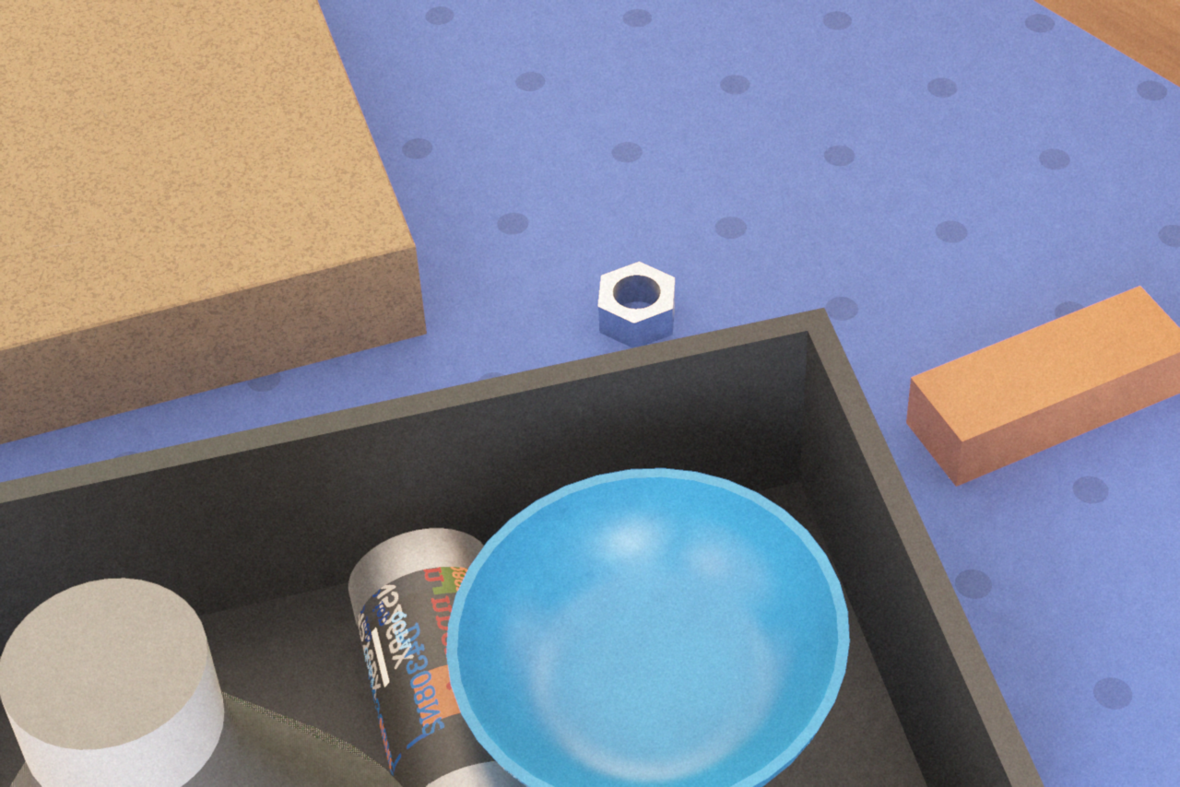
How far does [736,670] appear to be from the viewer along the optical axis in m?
0.648

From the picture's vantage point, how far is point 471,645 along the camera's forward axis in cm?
63.7

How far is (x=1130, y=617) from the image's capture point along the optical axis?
0.706 metres

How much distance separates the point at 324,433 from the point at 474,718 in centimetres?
10.5

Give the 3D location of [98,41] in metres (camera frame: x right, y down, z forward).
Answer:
(-0.182, -0.130, 0.842)

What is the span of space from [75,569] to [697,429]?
0.195 meters

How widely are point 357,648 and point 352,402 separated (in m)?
0.106

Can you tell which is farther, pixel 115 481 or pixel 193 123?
pixel 193 123

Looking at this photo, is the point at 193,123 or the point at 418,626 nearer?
the point at 418,626

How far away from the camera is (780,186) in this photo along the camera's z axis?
0.842 meters

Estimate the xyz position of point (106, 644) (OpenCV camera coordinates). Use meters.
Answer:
(-0.070, 0.036, 0.329)

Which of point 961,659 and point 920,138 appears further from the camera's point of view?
point 920,138

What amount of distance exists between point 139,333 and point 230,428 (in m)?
0.046

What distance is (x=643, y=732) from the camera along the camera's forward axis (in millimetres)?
639

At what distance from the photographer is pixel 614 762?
2.079ft

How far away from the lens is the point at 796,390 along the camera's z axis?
709mm

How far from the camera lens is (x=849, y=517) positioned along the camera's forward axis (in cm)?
68.8
